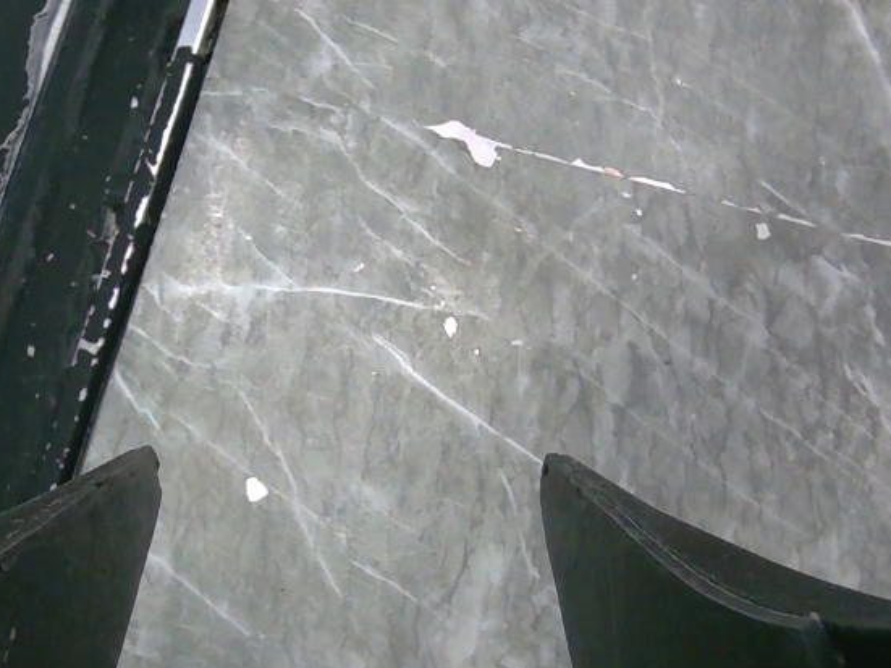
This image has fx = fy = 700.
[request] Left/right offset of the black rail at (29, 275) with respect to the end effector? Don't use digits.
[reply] left by fourteen centimetres
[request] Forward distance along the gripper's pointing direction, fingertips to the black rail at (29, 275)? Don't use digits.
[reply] fifteen centimetres
